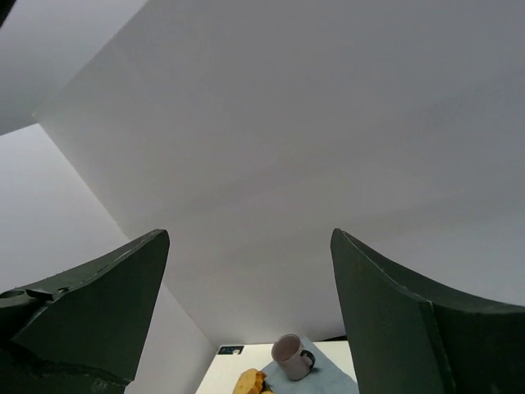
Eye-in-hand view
How far is the bread @ column 250, row 381 located from the cup @ column 290, row 355? In cm, please. Just the number.
13.0

Let's figure out how wide the cup is. In cm, please. Just the number.
8.0

